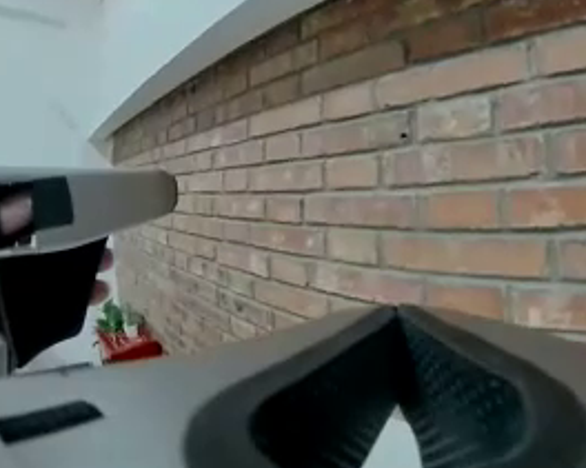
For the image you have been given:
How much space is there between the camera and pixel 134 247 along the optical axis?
5.127 ft

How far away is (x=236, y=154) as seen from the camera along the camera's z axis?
2.557 ft

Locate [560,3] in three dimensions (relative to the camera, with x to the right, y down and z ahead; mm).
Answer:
(284, -245, 227)

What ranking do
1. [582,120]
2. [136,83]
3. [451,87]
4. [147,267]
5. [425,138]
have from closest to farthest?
1. [582,120]
2. [451,87]
3. [425,138]
4. [136,83]
5. [147,267]

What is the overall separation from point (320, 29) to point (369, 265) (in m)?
0.41

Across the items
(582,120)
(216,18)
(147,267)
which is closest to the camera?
(582,120)

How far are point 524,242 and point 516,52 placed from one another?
0.742 ft

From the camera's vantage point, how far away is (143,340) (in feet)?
4.54

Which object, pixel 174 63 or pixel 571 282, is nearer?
pixel 571 282

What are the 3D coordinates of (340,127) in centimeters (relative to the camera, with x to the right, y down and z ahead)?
(7.2, -16.8, 51.6)

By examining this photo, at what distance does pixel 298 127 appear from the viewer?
59.7 centimetres

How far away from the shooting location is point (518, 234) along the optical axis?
32.7cm

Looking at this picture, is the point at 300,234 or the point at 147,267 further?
the point at 147,267

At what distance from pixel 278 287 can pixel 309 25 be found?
507 millimetres

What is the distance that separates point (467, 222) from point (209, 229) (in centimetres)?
68.9

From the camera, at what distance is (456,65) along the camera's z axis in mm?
345

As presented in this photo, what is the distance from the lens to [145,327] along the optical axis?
4.998 ft

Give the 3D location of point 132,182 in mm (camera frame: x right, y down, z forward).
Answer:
(-76, -21, 160)

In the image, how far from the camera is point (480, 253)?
364mm

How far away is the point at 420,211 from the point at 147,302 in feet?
4.41

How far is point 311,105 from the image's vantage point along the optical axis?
1.850ft

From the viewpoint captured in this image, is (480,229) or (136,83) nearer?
(480,229)

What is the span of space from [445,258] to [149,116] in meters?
1.28
